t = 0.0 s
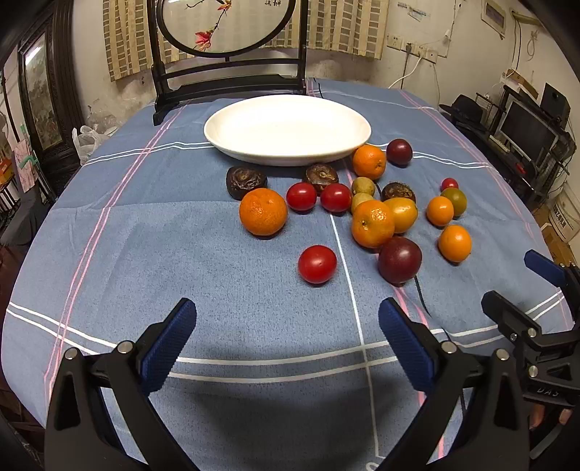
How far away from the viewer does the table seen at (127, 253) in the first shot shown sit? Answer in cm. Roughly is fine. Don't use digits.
nineteen centimetres

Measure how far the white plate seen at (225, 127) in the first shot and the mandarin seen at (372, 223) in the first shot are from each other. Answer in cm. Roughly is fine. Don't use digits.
twenty-nine centimetres

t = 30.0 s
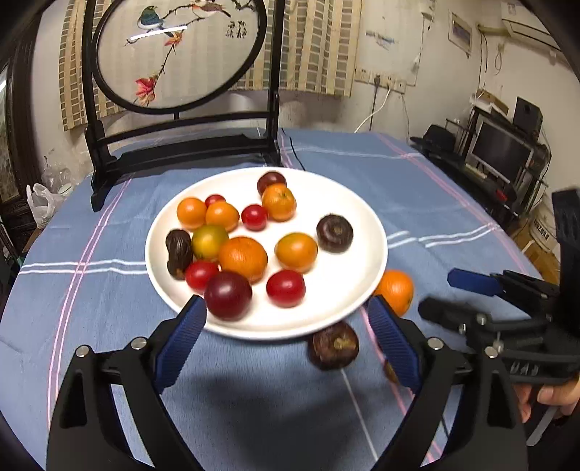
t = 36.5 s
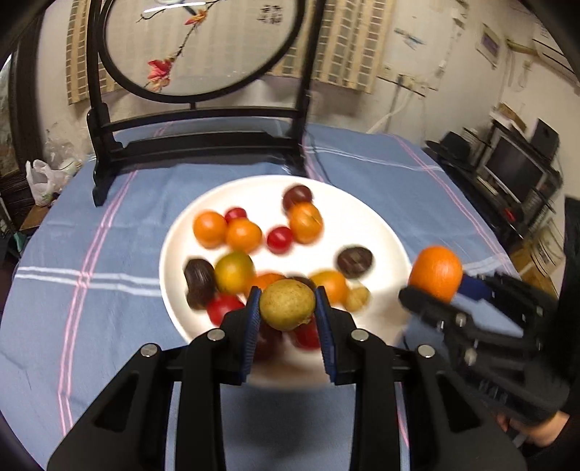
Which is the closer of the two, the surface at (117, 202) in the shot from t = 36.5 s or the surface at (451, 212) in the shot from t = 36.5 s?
the surface at (117, 202) in the shot from t = 36.5 s

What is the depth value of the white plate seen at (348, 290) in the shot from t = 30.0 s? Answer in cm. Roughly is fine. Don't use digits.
nineteen centimetres

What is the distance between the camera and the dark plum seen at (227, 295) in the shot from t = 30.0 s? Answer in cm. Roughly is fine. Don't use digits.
fifteen centimetres

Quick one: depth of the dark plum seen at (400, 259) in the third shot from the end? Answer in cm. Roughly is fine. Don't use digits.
sixteen centimetres

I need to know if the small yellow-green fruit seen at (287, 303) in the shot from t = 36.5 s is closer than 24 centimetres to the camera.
yes

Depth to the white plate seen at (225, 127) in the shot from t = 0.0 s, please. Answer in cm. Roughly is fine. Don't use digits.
thirty-three centimetres

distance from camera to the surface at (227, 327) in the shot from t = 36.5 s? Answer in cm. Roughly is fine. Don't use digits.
eight centimetres

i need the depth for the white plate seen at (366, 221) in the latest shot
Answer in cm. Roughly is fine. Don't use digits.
twenty-seven centimetres

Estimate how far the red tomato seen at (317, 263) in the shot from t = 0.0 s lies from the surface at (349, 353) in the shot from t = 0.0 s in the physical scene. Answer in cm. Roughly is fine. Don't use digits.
seven centimetres

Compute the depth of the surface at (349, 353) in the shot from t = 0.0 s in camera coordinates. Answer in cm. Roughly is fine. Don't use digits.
fourteen centimetres

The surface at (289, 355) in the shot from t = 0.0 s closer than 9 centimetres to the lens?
no

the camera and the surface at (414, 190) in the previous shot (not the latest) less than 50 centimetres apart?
yes

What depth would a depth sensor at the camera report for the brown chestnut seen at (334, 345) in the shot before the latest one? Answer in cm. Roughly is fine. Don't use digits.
fifteen centimetres

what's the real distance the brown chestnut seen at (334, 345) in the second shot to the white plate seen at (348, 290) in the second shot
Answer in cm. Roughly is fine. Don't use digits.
six centimetres

